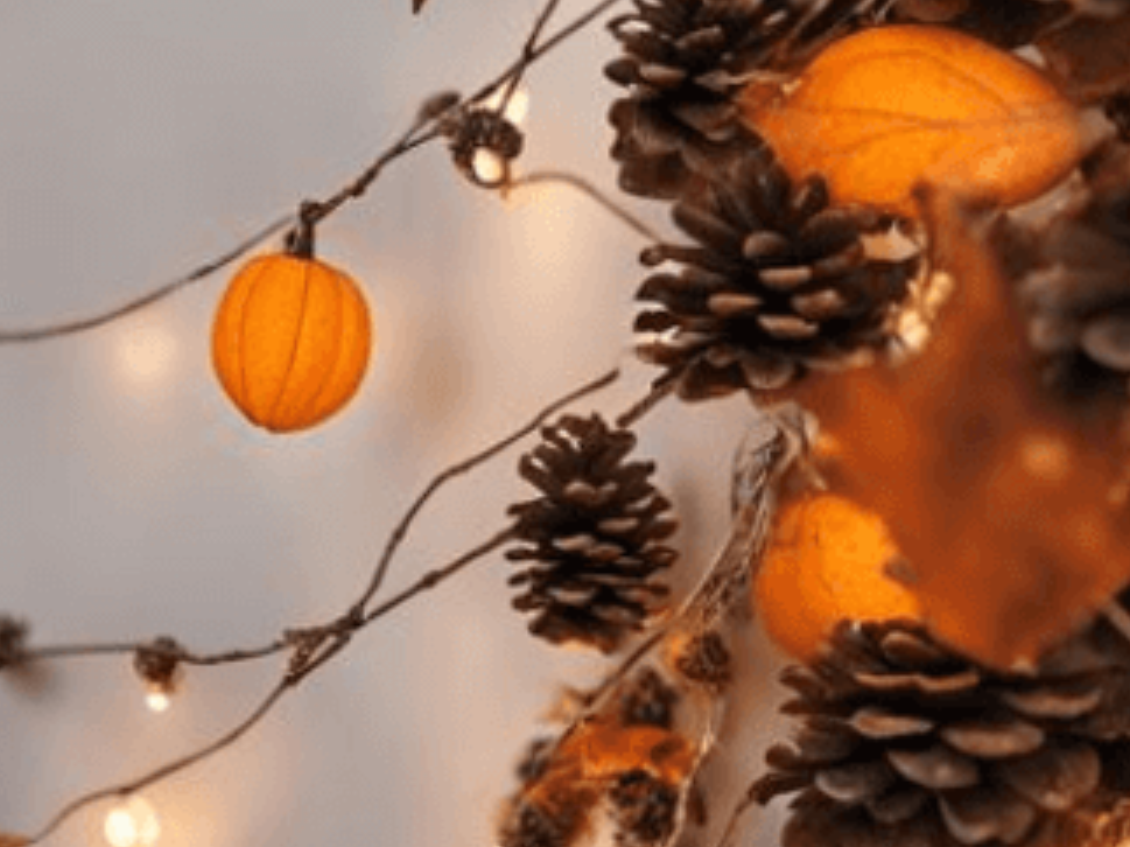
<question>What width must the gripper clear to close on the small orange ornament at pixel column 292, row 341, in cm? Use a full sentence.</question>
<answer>A gripper closing on the small orange ornament at pixel column 292, row 341 needs an opening of about 2.7 centimeters.</answer>
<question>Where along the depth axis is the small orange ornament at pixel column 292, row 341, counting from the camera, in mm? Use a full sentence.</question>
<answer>Along the camera's viewing axis, the small orange ornament at pixel column 292, row 341 is 679 millimeters out.</answer>
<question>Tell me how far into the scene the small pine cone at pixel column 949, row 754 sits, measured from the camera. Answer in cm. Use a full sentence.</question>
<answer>From the lens, the small pine cone at pixel column 949, row 754 is about 56.1 centimeters away.</answer>
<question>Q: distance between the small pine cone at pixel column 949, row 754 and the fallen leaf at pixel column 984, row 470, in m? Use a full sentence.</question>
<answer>In the real scene, the small pine cone at pixel column 949, row 754 and the fallen leaf at pixel column 984, row 470 are separated by 0.046 meters, point to point.</answer>
